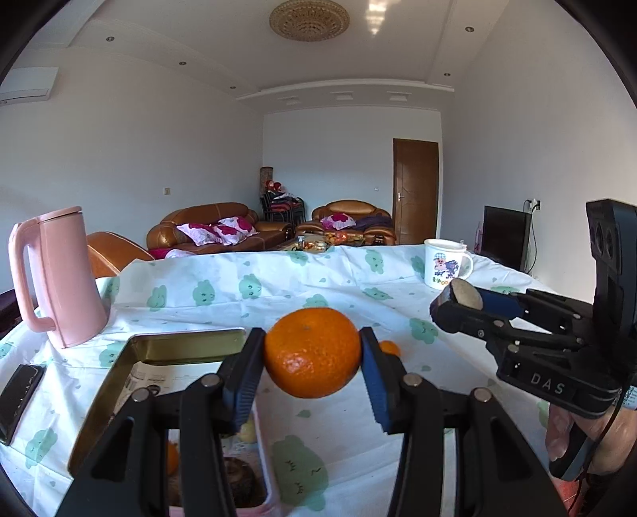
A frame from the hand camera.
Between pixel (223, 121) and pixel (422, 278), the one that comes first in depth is pixel (422, 278).
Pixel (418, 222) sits 13.6 ft from the camera.
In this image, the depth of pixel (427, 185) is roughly 12.9 ft.
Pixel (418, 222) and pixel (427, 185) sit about 2.4 ft from each other.
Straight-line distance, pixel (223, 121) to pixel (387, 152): 9.6 ft.
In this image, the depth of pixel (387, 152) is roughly 13.0 ft.
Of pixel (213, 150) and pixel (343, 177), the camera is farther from pixel (343, 177).
